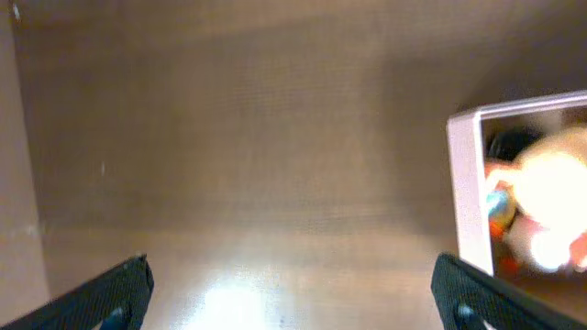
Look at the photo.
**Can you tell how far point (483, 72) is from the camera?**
Roughly 321 mm.

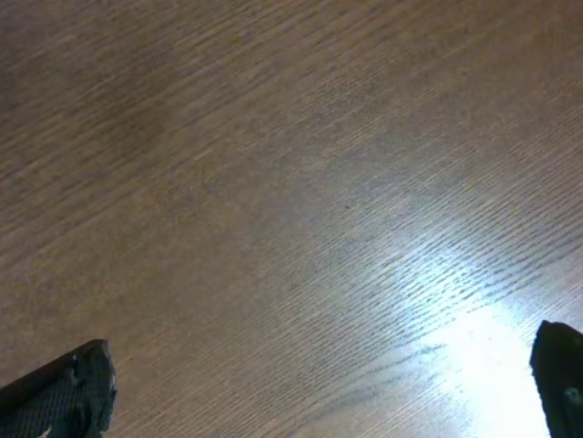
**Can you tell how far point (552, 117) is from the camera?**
Roughly 214 mm.

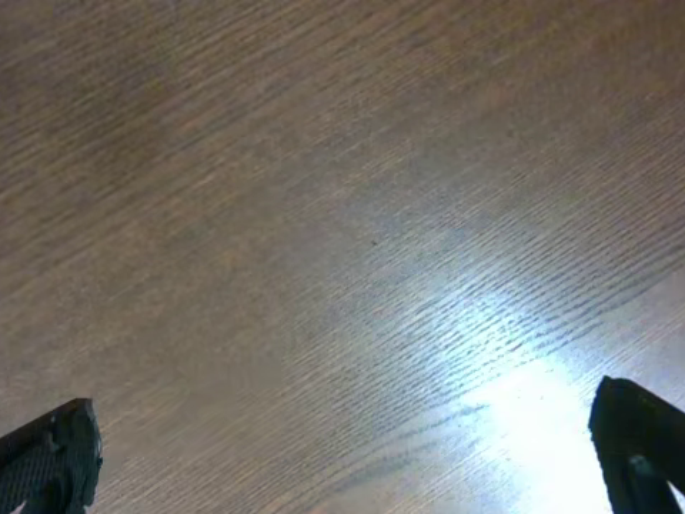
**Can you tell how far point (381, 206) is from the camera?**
Roughly 202 mm.

